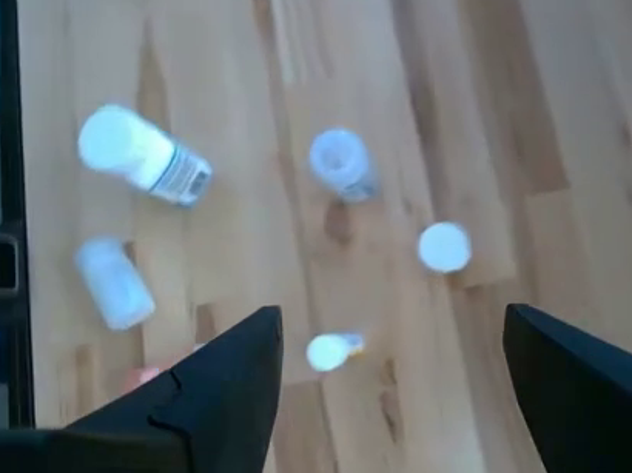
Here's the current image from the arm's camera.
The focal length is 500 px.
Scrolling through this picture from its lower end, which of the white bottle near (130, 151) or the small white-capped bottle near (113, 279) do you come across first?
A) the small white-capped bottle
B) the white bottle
A
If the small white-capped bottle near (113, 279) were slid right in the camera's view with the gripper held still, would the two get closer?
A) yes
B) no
A
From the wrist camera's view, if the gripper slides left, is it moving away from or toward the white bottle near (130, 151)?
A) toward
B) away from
A
